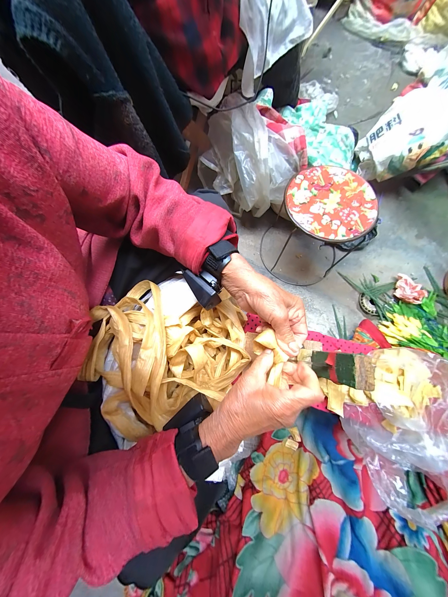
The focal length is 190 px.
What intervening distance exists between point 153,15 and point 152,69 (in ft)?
0.261

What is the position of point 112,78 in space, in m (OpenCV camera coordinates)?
(-0.204, -0.402, 0.350)

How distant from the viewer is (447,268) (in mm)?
824

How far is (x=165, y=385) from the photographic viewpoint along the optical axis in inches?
12.04

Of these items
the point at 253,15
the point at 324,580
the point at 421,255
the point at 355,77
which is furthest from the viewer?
the point at 355,77

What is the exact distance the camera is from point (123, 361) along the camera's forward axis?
0.915 ft

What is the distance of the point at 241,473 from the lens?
481mm

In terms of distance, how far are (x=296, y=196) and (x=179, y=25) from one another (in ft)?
1.555

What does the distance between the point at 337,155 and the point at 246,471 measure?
107.8cm

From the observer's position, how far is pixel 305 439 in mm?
463

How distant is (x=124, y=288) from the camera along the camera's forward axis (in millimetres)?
362

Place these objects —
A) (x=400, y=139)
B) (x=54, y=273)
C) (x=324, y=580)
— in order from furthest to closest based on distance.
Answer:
(x=400, y=139) > (x=324, y=580) > (x=54, y=273)

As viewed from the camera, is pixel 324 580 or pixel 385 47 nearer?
pixel 324 580

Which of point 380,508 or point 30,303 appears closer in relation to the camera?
point 30,303

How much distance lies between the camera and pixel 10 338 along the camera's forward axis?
14.4cm

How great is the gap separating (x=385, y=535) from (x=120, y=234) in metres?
0.760

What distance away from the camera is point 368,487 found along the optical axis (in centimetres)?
41.7

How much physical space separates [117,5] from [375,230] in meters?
1.016

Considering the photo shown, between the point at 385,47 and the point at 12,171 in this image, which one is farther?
the point at 385,47

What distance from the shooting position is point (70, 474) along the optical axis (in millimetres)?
220

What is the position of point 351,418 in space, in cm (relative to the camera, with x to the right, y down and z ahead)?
(20.9, 19.8, 31.4)

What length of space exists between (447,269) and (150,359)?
4.003 ft

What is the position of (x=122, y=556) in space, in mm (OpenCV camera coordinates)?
(-99, 252, 186)
